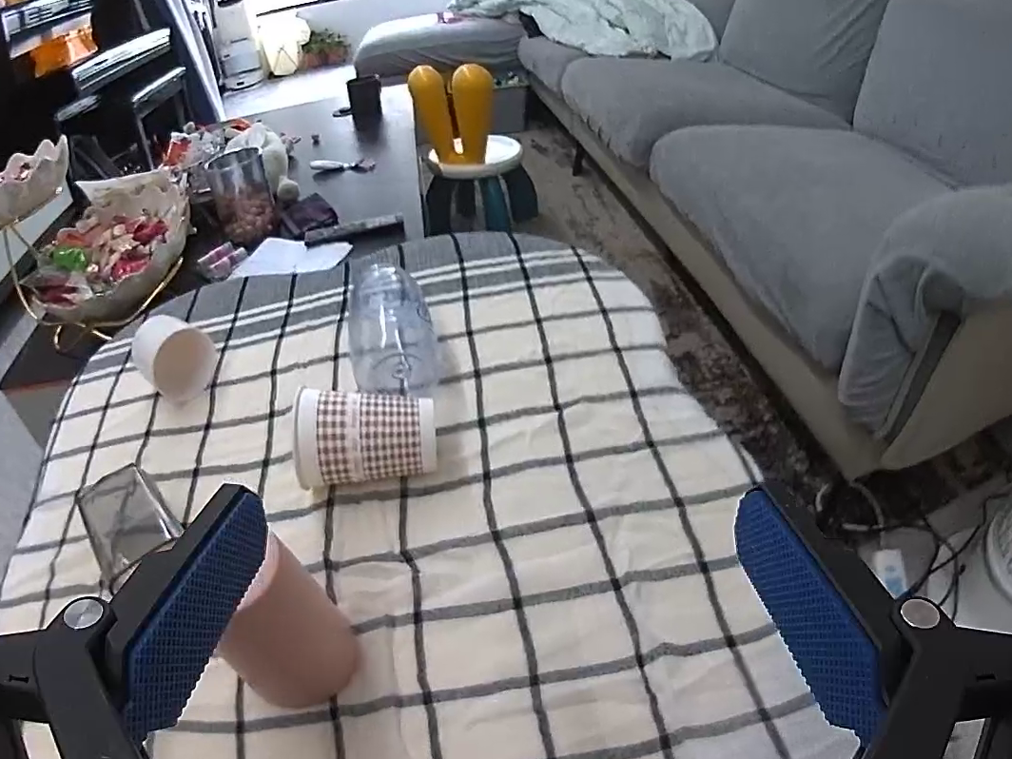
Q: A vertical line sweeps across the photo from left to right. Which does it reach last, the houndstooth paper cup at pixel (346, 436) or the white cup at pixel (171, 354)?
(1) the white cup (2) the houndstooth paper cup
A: (2)
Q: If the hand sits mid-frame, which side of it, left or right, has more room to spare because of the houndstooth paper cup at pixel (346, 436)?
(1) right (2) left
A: (1)
